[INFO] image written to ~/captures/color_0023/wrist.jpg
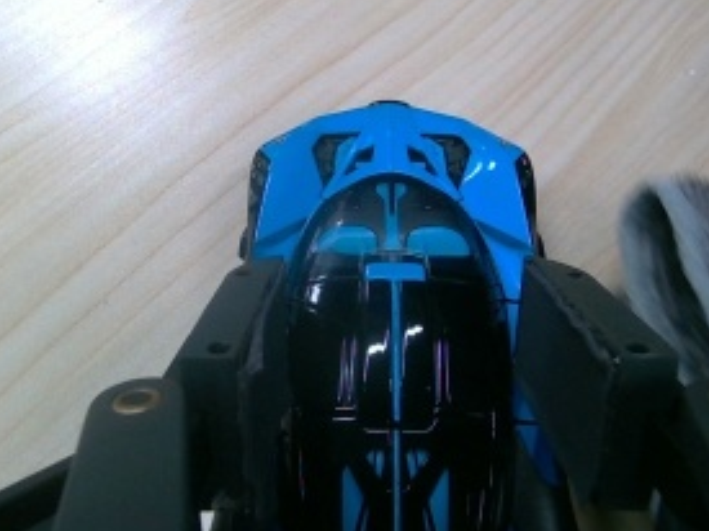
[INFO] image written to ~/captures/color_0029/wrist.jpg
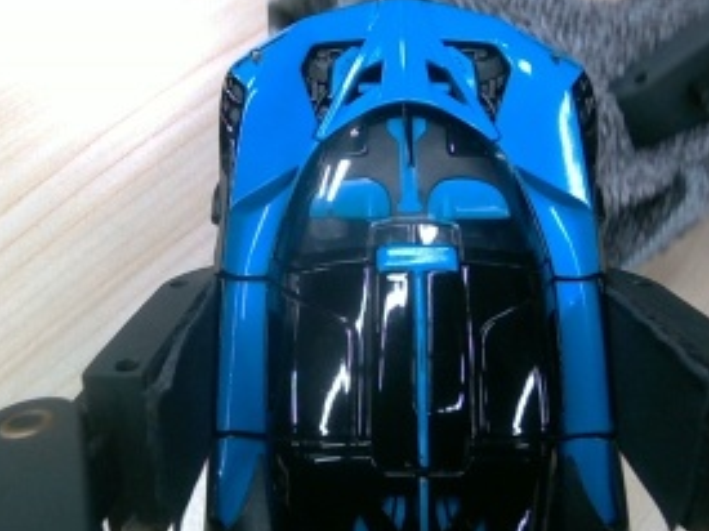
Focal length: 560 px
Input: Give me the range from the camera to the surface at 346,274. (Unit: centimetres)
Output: 8.2 centimetres
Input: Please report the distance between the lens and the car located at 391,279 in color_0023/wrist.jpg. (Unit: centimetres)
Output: 9.4 centimetres
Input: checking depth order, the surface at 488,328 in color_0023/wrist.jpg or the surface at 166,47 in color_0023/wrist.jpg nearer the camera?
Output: the surface at 488,328 in color_0023/wrist.jpg
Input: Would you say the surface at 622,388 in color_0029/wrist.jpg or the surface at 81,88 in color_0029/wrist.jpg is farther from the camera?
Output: the surface at 81,88 in color_0029/wrist.jpg
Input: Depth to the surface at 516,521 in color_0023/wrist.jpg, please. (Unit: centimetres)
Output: 8.3 centimetres
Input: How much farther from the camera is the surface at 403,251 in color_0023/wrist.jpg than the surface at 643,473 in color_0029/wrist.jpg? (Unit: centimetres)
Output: 2.5 centimetres
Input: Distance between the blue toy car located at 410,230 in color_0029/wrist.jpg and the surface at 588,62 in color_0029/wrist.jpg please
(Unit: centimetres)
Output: 9.3 centimetres
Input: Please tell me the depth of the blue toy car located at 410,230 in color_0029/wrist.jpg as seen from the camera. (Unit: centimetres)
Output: 8.3 centimetres
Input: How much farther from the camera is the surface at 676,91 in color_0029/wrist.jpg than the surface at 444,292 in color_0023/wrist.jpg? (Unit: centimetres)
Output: 3.5 centimetres
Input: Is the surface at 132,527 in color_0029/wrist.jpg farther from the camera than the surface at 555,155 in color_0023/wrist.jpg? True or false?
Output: false
